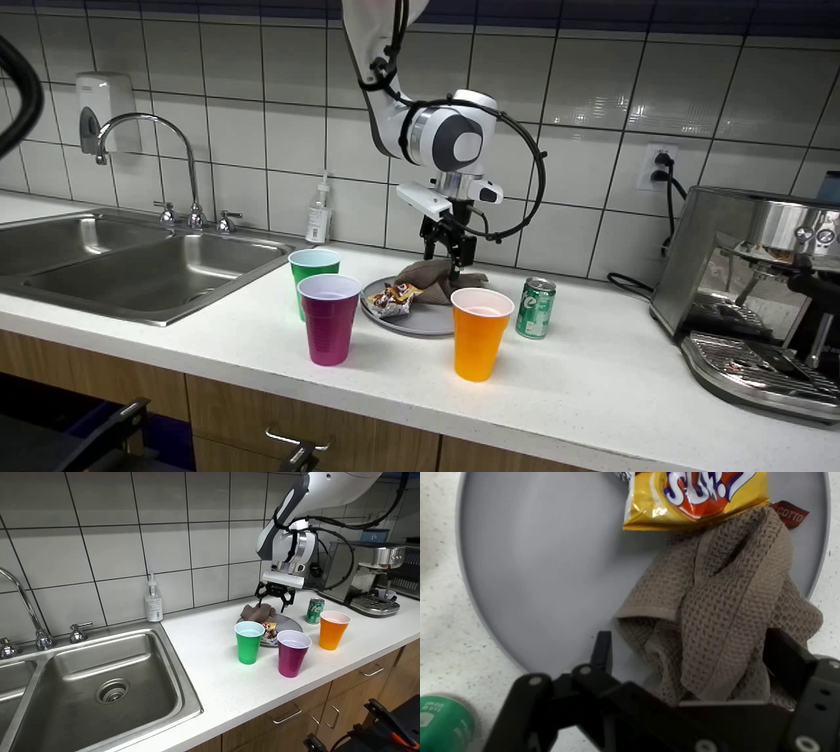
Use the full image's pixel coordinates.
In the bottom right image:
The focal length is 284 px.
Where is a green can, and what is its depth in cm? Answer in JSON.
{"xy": [431, 725], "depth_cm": 19.7}
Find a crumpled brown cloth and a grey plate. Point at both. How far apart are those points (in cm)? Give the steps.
Crumpled brown cloth: at (722, 608), depth: about 16.4 cm
Grey plate: at (539, 569), depth: about 20.5 cm
Gap across the image: about 12.3 cm
Depth gap = 20.5 - 16.4 = 4.1 cm
Straight-line distance = sqrt(gap across the image^2 + depth gap^2) = sqrt(12.3^2 + 4.1^2) = 13.0 cm
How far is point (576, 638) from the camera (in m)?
0.23
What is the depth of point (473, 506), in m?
0.18
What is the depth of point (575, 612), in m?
0.22
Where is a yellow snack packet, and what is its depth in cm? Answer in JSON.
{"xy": [698, 499], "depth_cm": 16.4}
